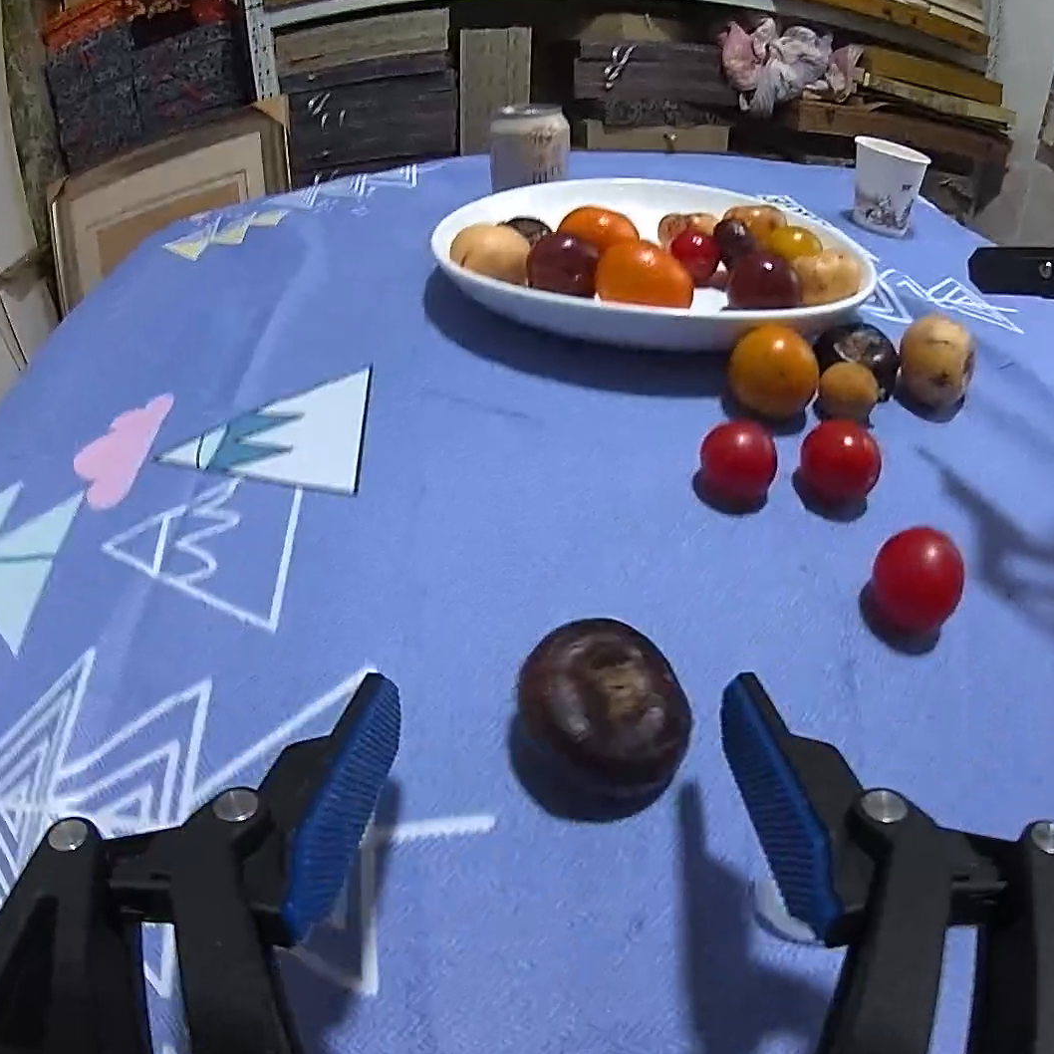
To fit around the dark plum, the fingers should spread 42 mm.
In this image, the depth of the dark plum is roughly 128 mm.
